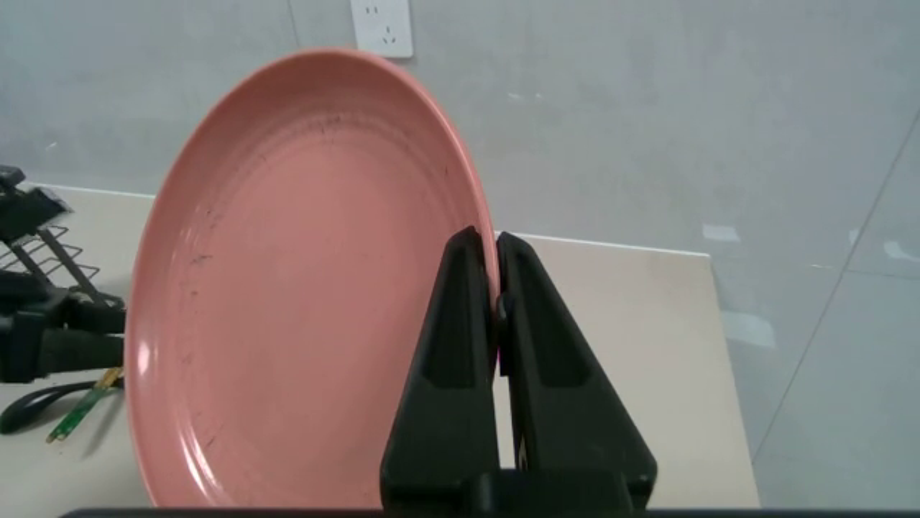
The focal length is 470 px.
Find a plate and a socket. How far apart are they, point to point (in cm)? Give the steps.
Plate: pixel (301, 274), depth ≈ 17.4 cm
Socket: pixel (383, 26), depth ≈ 59.7 cm
Gap across the image ≈ 30.6 cm
Depth gap = 59.7 − 17.4 = 42.3 cm
Distance = √(gap across the image² + depth gap²) = √(30.6² + 42.3²) = 52.2 cm
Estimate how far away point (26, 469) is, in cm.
42.4
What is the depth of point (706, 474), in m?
0.367
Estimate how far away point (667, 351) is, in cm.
48.6
